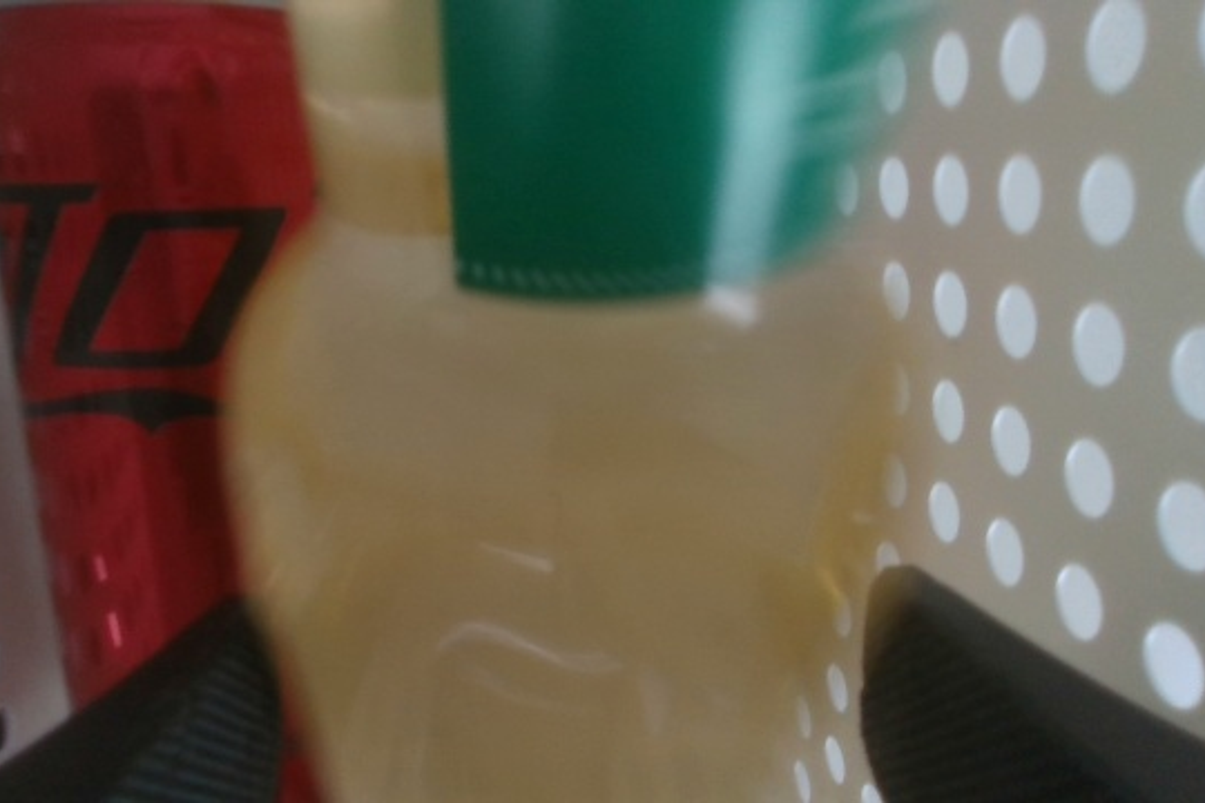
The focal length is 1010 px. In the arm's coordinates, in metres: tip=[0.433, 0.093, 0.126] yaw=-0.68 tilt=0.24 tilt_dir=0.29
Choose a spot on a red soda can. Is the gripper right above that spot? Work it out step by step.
Red soda can: at (99, 291)
Where the gripper would land: (529, 530)
Offset right in the picture ≈ -0.059 m
Offset up in the picture ≈ 0.045 m
Picture right, in the arm's axes = (cos(yaw), sin(yaw)) = (cos(-0.68), sin(-0.68)) = (0.778, -0.629)
Picture up, in the arm's axes = (-sin(yaw), cos(yaw)) = (0.629, 0.778)
Move = offset right × picture right + offset up × picture up = -0.059 × (0.778, -0.629) + 0.045 × (0.629, 0.778) = (-0.018, 0.072) m
New position = tip + move = (0.433, 0.093) + (-0.018, 0.072) = (0.415, 0.165) m
Length of the move = √((-0.018)² + 0.072²) = 0.074 m
Lined up (within 0.02 m)? 0.074 ≥ 0.02, so no
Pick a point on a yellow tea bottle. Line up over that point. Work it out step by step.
Yellow tea bottle: at (547, 447)
Where the gripper would land: (529, 530)
Offset right in the picture ≈ 0.004 m
Offset up in the picture ≈ 0.014 m
Picture right, in the arm's axes = (cos(yaw), sin(yaw)) = (cos(-0.68), sin(-0.68)) = (0.778, -0.629)
Picture up, in the arm's axes = (-sin(yaw), cos(yaw)) = (0.629, 0.778)
Move = offset right × picture right + offset up × picture up = 0.004 × (0.778, -0.629) + 0.014 × (0.629, 0.778) = (0.012, 0.008) m
New position = tip + move = (0.433, 0.093) + (0.012, 0.008) = (0.445, 0.101) m
Length of the move = √(0.012² + 0.008²) = 0.014 m
Lined up to begin with (within 0.02 m)? 0.014 < 0.02, so yes
